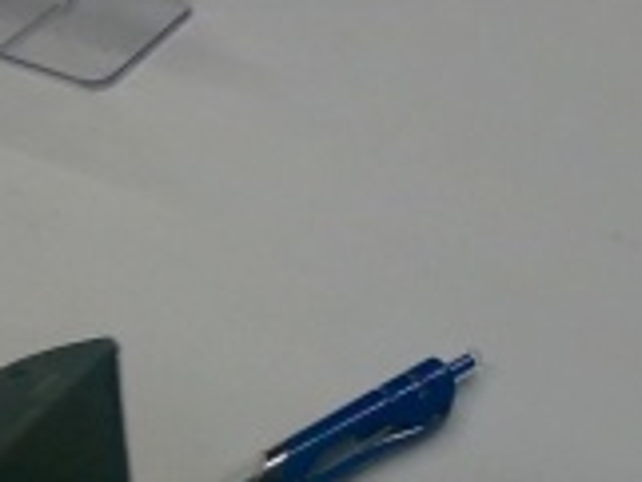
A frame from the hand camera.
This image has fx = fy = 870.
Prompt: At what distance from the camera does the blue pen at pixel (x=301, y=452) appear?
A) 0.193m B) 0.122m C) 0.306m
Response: A

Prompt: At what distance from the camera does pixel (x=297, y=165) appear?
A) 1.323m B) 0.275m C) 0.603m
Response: B

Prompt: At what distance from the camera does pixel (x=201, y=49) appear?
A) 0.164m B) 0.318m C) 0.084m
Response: B

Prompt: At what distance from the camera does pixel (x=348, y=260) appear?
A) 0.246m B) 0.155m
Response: A

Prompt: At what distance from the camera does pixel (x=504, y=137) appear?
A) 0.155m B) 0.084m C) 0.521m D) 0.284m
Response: D

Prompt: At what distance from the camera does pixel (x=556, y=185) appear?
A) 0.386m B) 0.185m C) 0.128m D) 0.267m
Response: D

